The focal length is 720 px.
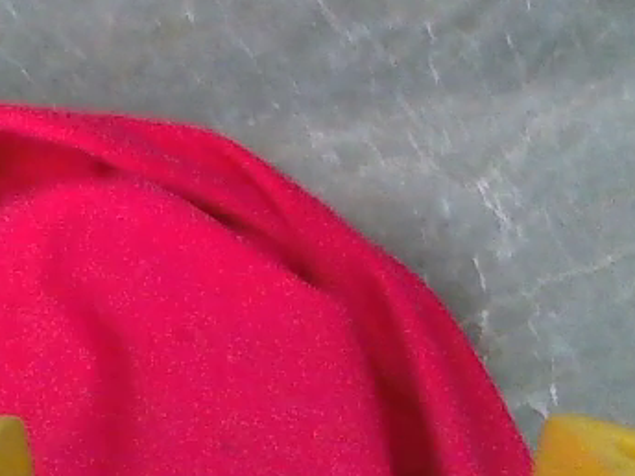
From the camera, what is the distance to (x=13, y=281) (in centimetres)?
23.0

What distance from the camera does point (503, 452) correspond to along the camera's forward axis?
0.23 metres

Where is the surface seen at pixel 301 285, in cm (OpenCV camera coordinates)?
(-0.5, 1.4, 22.4)

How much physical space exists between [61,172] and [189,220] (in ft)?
0.17

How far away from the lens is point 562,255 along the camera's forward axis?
24.5 cm

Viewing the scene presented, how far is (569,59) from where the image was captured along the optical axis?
24.5 centimetres

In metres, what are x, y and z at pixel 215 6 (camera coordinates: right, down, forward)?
(-0.038, -0.086, 0.259)

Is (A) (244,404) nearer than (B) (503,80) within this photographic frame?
Yes

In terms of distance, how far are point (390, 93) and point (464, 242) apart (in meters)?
0.06

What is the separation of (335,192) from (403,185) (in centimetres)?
2.4

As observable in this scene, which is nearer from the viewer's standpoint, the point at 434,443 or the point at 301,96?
the point at 434,443

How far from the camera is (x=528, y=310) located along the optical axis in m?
0.25

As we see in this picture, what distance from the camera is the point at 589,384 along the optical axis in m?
0.24

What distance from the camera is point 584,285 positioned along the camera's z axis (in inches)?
9.61

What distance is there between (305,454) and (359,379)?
2.7cm

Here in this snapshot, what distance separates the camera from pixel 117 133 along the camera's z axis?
9.21 inches
